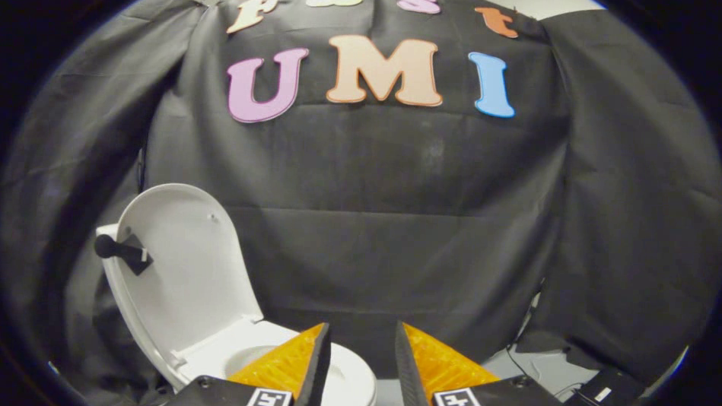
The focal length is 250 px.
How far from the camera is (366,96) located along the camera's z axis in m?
0.679

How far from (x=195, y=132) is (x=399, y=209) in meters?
0.767

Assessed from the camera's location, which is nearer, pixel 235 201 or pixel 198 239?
pixel 198 239

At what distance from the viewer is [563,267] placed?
663 millimetres

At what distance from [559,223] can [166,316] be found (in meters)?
1.206

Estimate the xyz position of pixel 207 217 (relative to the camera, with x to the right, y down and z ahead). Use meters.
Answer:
(-0.367, 0.027, 0.516)

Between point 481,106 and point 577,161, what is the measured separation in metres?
0.439

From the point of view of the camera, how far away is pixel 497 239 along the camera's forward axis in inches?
28.47

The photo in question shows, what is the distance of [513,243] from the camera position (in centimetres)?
71.5

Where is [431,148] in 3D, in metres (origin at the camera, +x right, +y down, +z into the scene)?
(0.204, -0.187, 0.698)

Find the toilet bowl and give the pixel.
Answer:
[346,394]

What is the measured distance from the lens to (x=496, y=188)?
71.6cm

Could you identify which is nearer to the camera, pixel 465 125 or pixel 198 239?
pixel 198 239

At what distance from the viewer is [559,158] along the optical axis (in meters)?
0.699

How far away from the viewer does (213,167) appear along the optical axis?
71.5 cm

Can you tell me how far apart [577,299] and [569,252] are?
0.682ft

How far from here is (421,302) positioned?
2.398ft

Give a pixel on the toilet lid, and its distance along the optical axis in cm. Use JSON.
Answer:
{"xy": [186, 268], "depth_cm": 43.2}
